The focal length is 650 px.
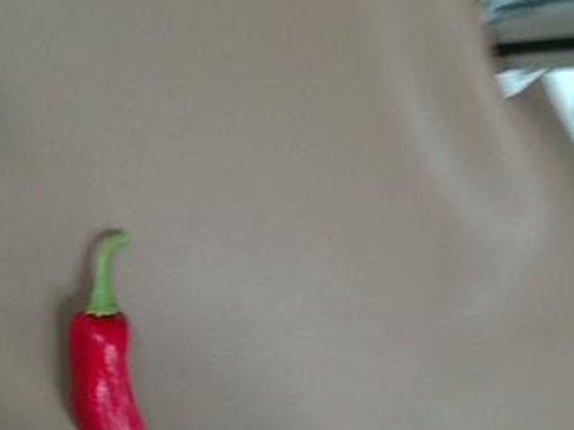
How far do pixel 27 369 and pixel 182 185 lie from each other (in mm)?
148

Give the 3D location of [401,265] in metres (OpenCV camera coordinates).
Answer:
(0.085, 0.038, 0.479)

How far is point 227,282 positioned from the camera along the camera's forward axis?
43.0cm

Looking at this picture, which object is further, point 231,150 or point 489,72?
point 489,72

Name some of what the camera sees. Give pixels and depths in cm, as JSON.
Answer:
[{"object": "chili", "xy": [110, 399], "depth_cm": 37.4}]

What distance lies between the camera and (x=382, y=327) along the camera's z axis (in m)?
0.48

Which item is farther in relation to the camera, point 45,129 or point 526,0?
point 526,0

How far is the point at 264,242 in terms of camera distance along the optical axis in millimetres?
435

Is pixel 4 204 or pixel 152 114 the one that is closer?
pixel 4 204

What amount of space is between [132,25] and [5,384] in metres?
0.23

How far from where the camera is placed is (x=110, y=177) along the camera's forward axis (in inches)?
15.43

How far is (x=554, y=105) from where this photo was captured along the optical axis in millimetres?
501

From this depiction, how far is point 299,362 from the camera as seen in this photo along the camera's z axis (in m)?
0.46

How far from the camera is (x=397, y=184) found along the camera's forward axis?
1.532 feet

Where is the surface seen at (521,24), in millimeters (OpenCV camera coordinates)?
(149, -120, 424)

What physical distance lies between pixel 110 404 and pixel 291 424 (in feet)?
0.49

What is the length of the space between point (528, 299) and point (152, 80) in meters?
0.34

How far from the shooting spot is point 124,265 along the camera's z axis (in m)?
0.40
